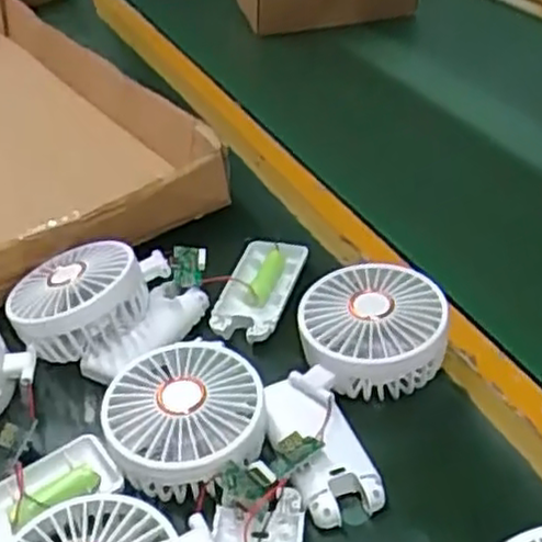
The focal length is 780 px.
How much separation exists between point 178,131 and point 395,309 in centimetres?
30.7

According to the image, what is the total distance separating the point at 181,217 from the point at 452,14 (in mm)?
527

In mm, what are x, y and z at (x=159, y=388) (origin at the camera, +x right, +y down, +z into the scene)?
(-61, 64, 424)

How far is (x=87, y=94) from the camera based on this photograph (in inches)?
30.87

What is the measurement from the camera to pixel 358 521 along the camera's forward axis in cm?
40.8

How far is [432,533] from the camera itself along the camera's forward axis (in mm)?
398

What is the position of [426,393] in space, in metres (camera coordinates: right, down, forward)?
(0.093, 0.073, 0.471)

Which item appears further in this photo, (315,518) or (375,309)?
(375,309)

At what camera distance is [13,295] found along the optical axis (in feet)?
1.65

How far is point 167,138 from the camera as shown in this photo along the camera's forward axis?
0.71 m

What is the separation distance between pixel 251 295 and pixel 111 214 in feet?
0.38

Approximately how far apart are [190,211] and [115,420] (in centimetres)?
22.5

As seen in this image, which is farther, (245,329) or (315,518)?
(245,329)

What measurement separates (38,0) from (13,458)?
738 millimetres

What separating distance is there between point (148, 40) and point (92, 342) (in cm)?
54.7

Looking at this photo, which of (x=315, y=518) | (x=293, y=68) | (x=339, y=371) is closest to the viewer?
(x=315, y=518)

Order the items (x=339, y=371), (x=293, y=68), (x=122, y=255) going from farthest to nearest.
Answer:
(x=293, y=68) > (x=122, y=255) > (x=339, y=371)

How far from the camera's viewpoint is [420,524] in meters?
0.40

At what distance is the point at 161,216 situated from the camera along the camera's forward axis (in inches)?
23.02

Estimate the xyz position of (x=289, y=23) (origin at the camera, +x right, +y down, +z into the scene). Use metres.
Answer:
(0.022, -0.304, 0.947)

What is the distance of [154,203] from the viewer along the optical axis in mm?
571

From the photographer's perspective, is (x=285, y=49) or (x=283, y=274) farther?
(x=285, y=49)

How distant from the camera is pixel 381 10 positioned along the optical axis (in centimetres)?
95.7
